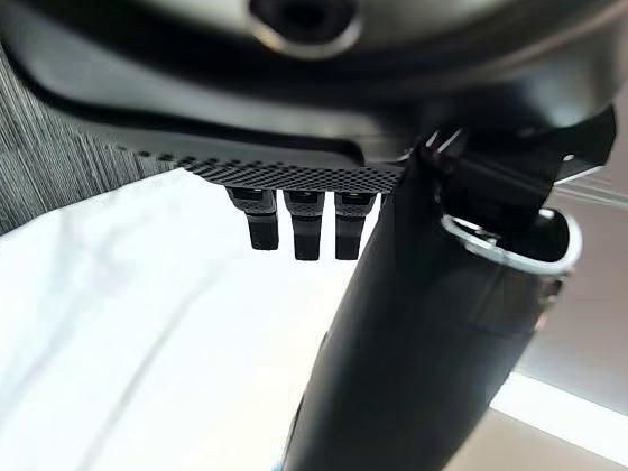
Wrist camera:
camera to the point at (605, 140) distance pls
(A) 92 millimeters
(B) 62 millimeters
(B) 62 millimeters
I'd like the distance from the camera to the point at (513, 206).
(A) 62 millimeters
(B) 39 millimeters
(A) 62 millimeters
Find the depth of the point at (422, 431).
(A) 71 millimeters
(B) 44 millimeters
(A) 71 millimeters
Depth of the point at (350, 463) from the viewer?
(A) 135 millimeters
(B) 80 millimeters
(B) 80 millimeters
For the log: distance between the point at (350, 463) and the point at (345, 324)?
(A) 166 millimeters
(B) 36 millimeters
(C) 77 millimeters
(B) 36 millimeters
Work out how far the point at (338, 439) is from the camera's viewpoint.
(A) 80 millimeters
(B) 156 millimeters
(A) 80 millimeters
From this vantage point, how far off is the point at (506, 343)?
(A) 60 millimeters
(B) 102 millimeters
(A) 60 millimeters
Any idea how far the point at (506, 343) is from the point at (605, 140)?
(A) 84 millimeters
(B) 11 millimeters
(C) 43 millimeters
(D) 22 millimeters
(C) 43 millimeters
